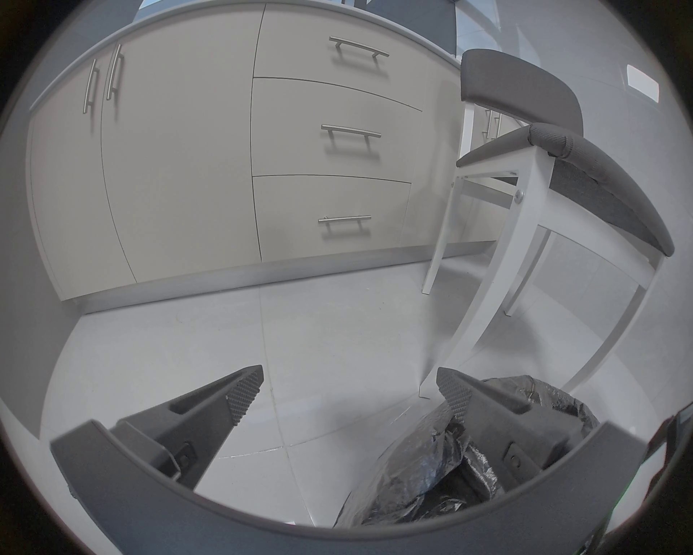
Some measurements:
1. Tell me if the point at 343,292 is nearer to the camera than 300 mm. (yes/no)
no
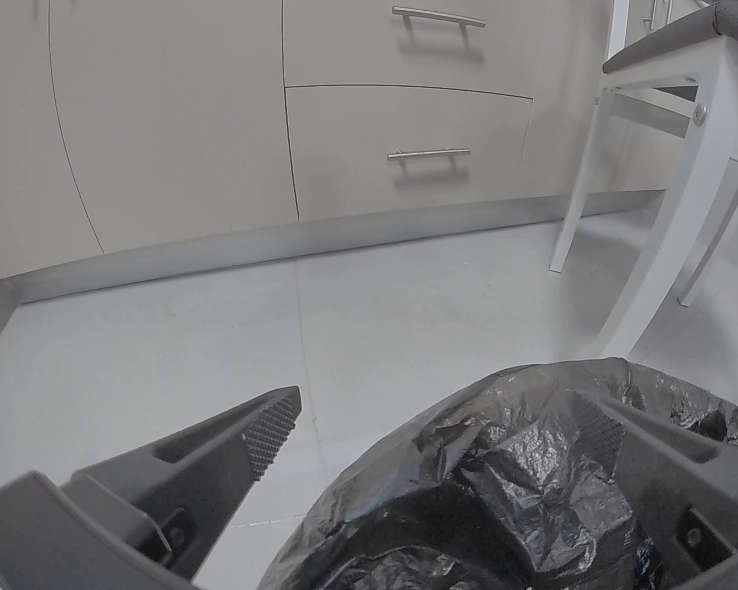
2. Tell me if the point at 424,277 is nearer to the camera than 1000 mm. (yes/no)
yes
